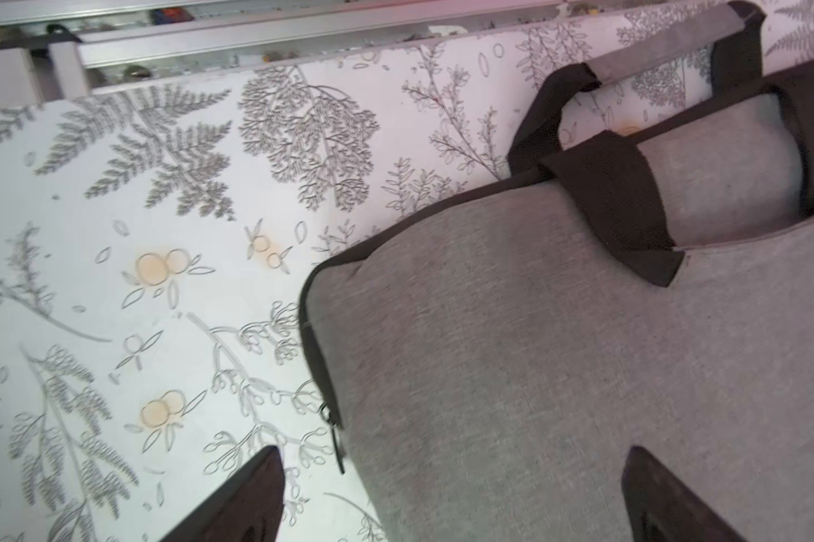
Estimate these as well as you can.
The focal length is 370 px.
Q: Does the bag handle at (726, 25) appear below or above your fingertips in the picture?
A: above
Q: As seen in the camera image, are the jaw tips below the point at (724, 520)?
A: no
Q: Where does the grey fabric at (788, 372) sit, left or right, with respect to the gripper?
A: right
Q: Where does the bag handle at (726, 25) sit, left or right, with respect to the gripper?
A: right
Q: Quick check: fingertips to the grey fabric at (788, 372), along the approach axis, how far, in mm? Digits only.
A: 74
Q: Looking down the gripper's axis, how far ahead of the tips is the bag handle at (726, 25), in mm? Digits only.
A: 179
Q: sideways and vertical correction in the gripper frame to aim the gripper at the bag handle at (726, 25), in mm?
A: 153 right, 100 up
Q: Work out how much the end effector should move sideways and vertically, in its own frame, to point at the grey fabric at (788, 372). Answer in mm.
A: 163 right, 45 down
